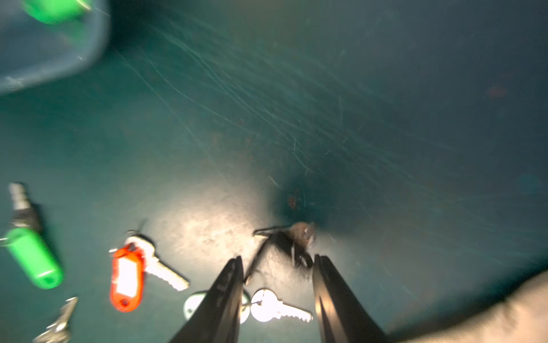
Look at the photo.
measured distance the point at 448,212 to the blurred black-tagged key near 292,242 (m):
0.102
the blurred black-tagged key near 292,242 observed depth (m):
0.126
depth reading for the point at 57,267 (m):
0.145
depth reading for the point at 373,29 (m):
0.116
depth to the point at 448,212 (m):
0.123
the point at 336,196 z distance from camera (m):
0.127
straight-line distance the point at 336,196 to the point at 298,230 (m):
0.033
